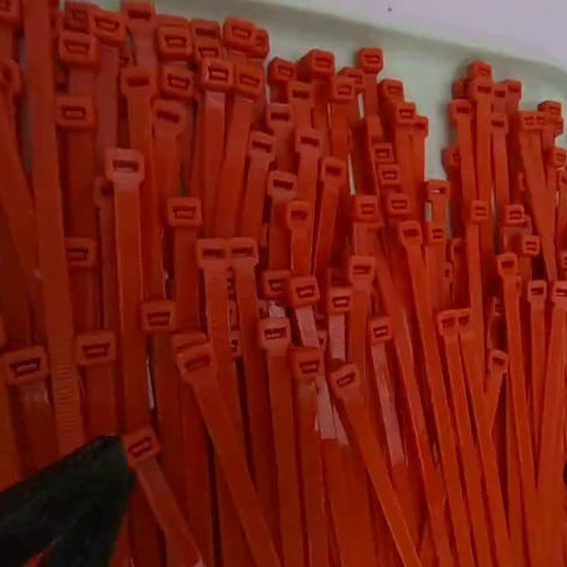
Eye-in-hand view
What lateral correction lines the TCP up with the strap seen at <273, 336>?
My estimate is 0.021 m to the left.

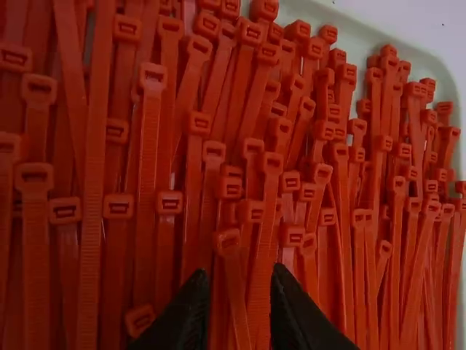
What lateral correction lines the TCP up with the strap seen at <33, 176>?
My estimate is 0.062 m to the left.

